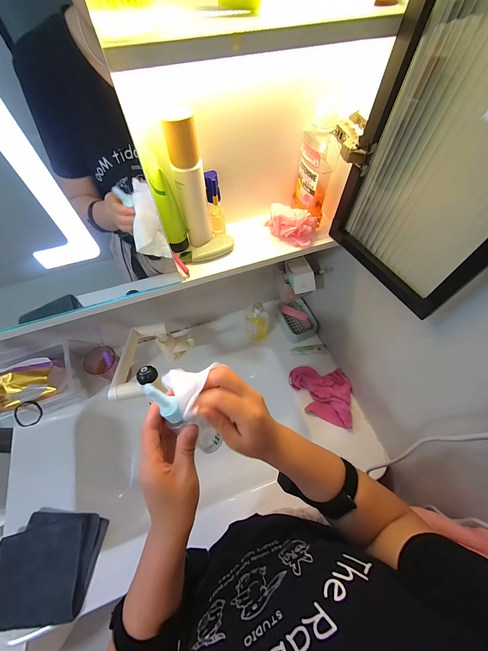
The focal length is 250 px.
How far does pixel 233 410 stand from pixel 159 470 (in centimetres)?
9.2

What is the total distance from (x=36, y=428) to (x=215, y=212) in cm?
62.9

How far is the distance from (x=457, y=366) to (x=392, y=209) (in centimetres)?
27.5

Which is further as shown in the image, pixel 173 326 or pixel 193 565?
pixel 173 326

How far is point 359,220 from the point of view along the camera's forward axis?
1.523ft

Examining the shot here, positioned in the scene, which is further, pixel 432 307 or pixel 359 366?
pixel 359 366

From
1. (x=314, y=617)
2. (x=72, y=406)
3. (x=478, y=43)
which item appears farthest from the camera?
(x=72, y=406)

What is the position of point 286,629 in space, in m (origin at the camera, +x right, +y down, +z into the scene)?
(0.033, 0.241, 0.198)

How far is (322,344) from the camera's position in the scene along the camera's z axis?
0.71 metres

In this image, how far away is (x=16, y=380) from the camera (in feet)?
1.73

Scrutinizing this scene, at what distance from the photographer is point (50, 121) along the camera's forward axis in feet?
1.72

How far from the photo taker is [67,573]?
1.519ft

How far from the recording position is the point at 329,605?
0.20m

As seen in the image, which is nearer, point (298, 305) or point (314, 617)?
point (314, 617)

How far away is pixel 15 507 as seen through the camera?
0.52 metres

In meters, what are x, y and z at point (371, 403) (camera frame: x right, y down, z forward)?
(0.293, 0.178, 0.573)

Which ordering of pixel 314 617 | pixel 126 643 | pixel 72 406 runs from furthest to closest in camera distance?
pixel 72 406, pixel 126 643, pixel 314 617

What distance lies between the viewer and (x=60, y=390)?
0.54 metres

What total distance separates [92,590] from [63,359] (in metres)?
0.45

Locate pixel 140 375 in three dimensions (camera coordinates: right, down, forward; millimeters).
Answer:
(-166, 80, 401)

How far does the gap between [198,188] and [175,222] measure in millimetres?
58

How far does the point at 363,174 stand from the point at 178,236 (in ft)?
0.89

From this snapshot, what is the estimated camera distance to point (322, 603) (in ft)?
0.67
